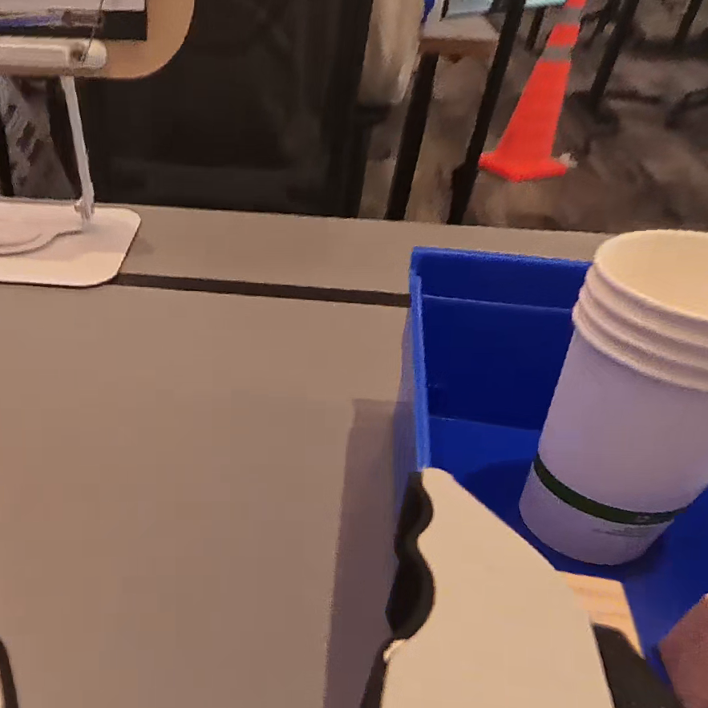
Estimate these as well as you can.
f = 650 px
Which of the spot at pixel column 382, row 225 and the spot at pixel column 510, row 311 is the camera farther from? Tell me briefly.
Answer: I think the spot at pixel column 382, row 225.
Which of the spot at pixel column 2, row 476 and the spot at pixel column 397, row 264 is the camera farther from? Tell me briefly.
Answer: I think the spot at pixel column 397, row 264.
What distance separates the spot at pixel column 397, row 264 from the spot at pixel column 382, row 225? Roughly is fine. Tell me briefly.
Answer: About 0.09 m apart.
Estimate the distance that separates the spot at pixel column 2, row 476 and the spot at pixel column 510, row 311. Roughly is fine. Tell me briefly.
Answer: I get 0.30 m.
